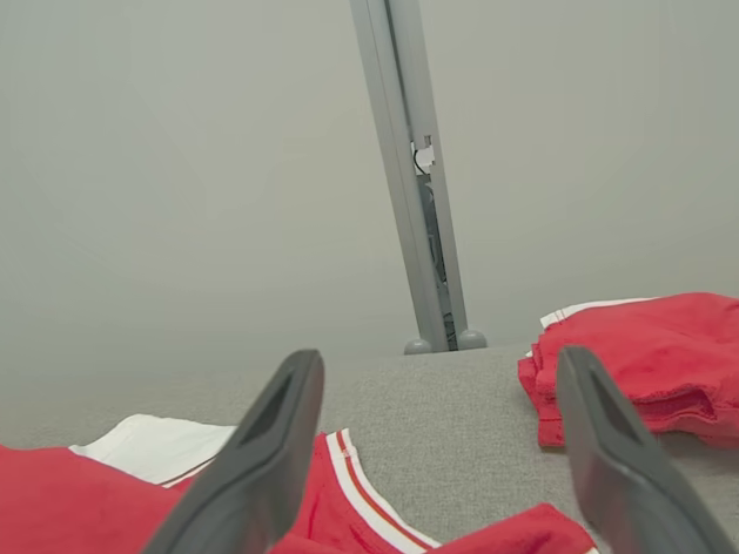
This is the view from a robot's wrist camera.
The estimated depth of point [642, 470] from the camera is 7.1cm.
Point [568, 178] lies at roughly 69.8cm from the camera.
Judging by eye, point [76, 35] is 74.3cm from the camera.
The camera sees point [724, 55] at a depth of 61.6cm.
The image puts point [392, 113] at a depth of 71.0cm.
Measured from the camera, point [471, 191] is 72.9cm away.
